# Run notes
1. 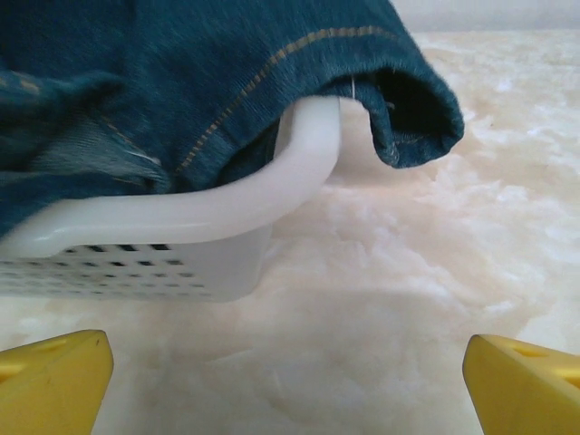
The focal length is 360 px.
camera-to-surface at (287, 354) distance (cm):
16.2
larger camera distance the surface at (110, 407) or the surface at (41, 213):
surface at (110, 407)
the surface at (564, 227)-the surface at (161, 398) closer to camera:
surface at (161, 398)
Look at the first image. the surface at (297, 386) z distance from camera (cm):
15.3
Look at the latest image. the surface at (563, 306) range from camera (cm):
16.9
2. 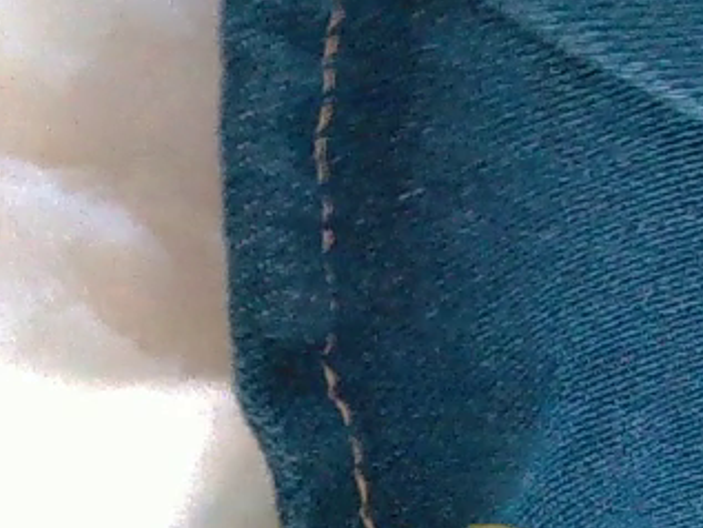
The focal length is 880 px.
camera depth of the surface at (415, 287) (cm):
10.0
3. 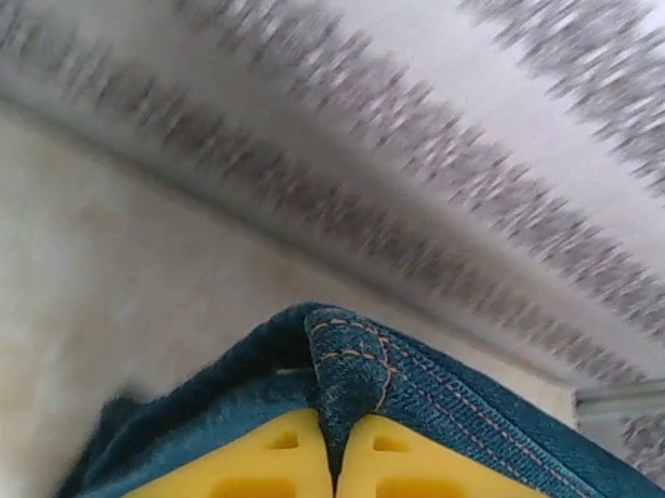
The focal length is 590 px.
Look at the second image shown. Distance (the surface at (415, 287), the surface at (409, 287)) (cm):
0.1
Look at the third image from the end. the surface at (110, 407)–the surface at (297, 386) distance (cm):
8.1
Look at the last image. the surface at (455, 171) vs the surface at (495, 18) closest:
surface at (495, 18)
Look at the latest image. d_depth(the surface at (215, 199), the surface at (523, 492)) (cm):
47.6
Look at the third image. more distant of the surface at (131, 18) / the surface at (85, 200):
surface at (85, 200)
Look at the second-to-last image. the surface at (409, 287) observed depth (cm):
9.9
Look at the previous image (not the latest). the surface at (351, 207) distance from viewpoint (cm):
9.4
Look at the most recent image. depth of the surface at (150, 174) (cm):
51.3
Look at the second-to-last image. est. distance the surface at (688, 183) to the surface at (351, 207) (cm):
4.5
